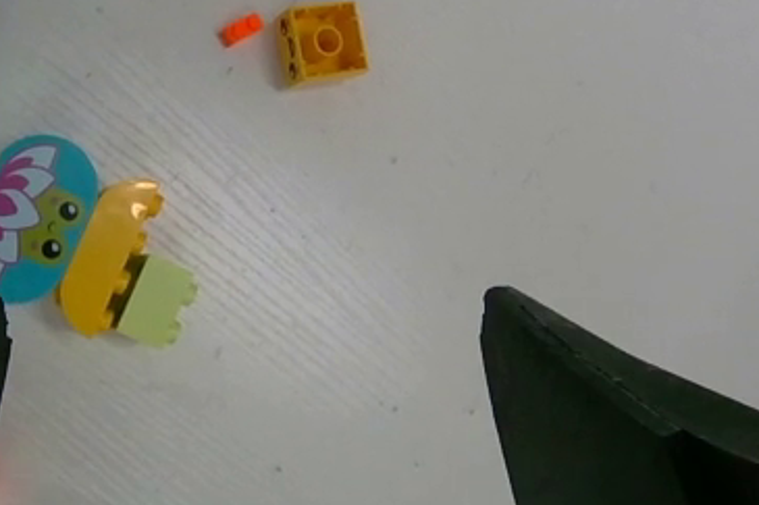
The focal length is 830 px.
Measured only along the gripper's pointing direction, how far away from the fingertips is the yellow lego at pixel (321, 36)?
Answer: Estimated 0.203 m.
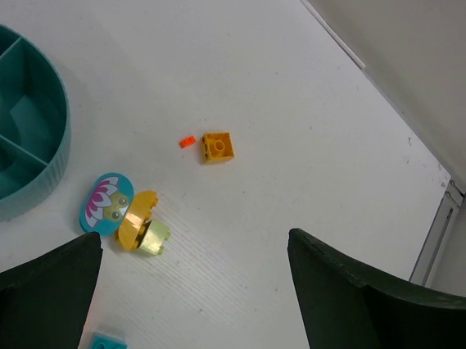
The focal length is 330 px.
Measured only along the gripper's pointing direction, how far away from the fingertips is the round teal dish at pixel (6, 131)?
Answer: Estimated 0.110 m.
